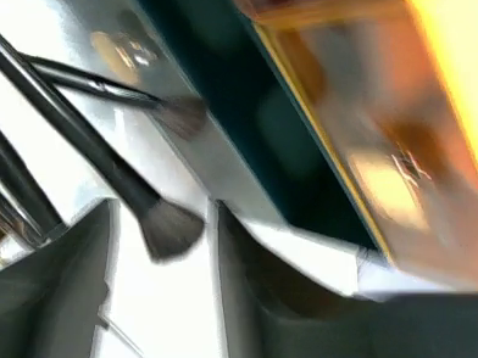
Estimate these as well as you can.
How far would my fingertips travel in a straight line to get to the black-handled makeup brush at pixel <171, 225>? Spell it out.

four inches

